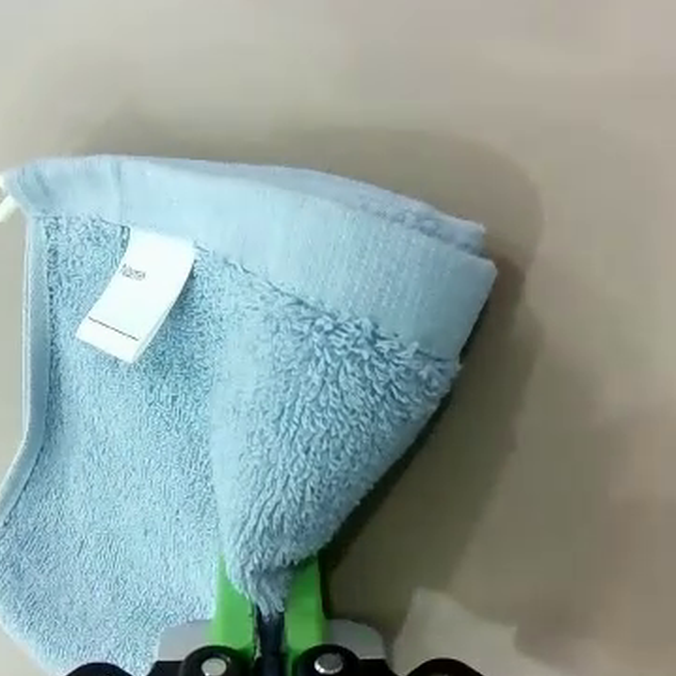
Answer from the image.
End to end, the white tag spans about 3 cm.
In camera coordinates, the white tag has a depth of 18 cm.
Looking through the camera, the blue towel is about 14 cm away.
